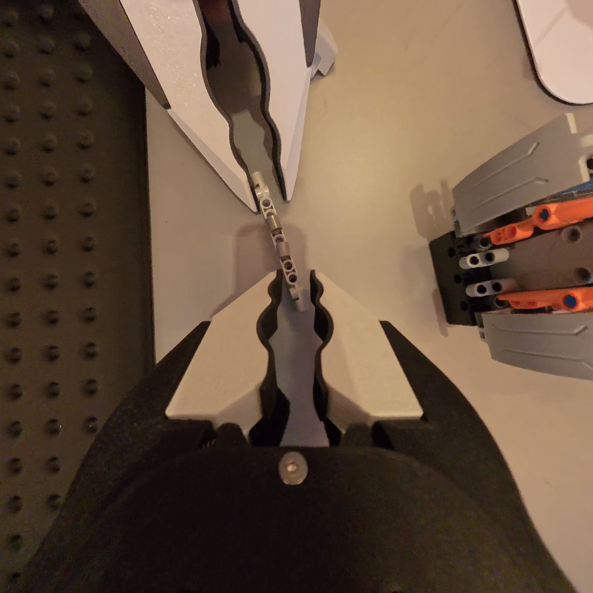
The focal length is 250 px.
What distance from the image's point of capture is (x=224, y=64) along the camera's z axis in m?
0.178

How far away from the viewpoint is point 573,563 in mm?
155

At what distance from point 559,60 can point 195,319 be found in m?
0.305

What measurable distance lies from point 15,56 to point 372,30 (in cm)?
23.8

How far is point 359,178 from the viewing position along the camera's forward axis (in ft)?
0.567

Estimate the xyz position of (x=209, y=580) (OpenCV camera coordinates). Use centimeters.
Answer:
(-1.3, 4.2, 3.7)

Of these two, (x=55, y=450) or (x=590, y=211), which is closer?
(x=590, y=211)

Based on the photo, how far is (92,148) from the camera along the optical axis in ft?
0.514

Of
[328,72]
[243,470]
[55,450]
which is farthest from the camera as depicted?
[328,72]

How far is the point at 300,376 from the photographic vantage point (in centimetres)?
16.6

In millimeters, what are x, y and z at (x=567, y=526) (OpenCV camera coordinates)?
(171, 145, 157)

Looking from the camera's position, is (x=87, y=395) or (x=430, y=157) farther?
(x=430, y=157)

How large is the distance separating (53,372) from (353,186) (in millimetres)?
223

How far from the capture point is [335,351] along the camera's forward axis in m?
0.081

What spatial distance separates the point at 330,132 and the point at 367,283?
0.109 meters

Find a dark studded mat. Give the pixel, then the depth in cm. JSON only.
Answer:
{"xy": [64, 224], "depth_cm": 15.4}

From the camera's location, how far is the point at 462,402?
66mm

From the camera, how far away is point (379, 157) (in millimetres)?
173
